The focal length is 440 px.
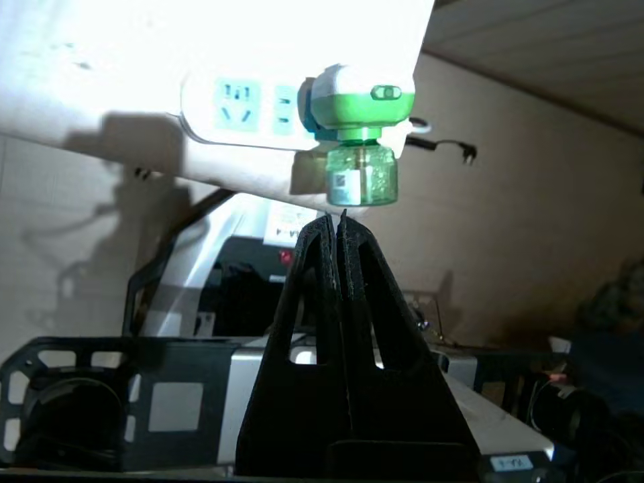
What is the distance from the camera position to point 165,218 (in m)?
1.060

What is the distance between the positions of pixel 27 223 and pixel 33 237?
3.5cm

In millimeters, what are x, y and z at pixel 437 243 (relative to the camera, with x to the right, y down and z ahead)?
(340, 6, 1324)

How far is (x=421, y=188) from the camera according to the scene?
49.68 inches

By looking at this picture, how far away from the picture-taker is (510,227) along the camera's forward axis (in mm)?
1417

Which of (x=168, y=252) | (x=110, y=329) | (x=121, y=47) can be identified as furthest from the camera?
(x=110, y=329)

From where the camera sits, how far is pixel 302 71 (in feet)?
1.118

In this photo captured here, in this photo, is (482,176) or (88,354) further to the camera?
(482,176)

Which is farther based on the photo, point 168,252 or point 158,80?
point 168,252

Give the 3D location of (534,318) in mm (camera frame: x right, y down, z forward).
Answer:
(733, 267, 1548)

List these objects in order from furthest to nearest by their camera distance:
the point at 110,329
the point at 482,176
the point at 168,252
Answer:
the point at 482,176 → the point at 110,329 → the point at 168,252

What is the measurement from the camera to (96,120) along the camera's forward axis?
0.968 feet

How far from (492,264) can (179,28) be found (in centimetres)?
131.2

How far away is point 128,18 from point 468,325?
137.0cm

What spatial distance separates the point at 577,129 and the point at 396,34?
1.315 metres

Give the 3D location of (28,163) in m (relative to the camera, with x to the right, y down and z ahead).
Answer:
(-0.649, -0.173, 0.925)

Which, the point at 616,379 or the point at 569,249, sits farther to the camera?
the point at 569,249

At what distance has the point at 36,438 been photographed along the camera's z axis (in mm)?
371

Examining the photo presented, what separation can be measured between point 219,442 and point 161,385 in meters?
0.102

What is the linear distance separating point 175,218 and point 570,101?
3.782ft

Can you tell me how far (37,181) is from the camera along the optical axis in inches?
36.94

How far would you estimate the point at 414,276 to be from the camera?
1322 mm

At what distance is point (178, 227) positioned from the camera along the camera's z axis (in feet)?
3.511
